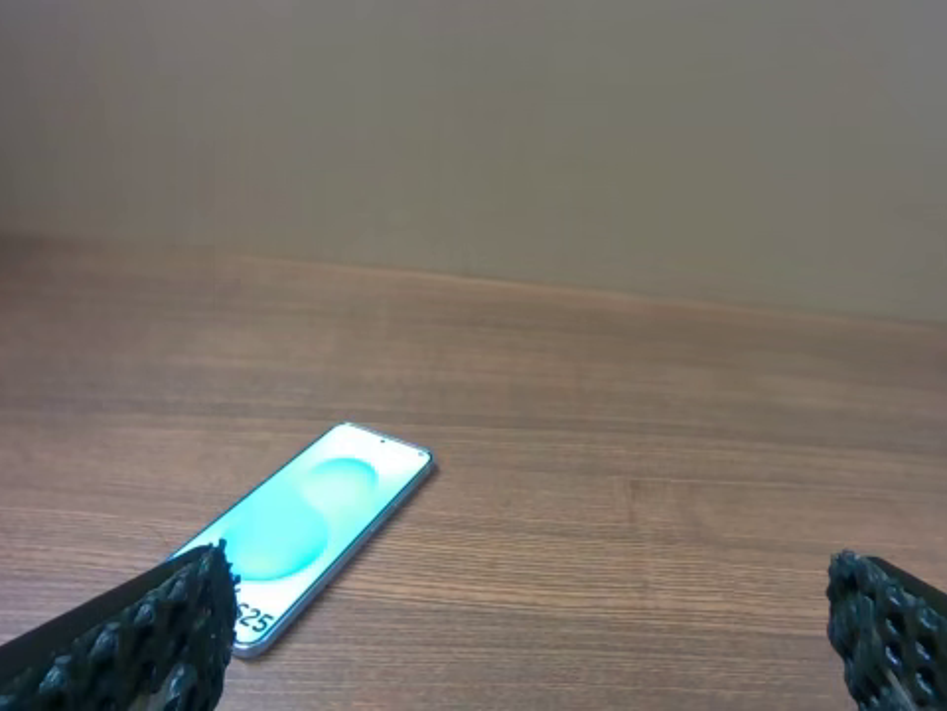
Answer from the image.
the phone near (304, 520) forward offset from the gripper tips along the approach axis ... 7.1 in
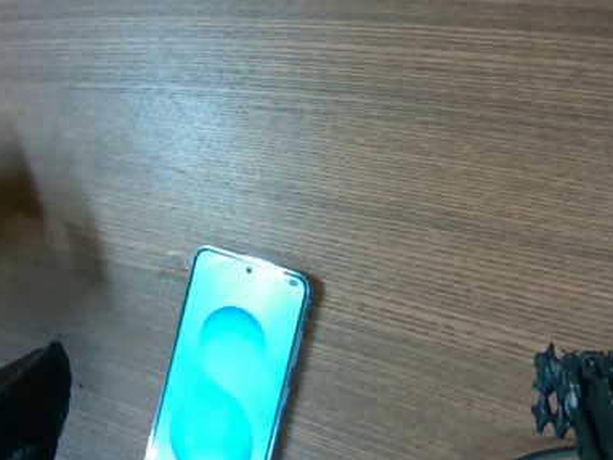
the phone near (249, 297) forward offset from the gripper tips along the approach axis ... 6.0 in
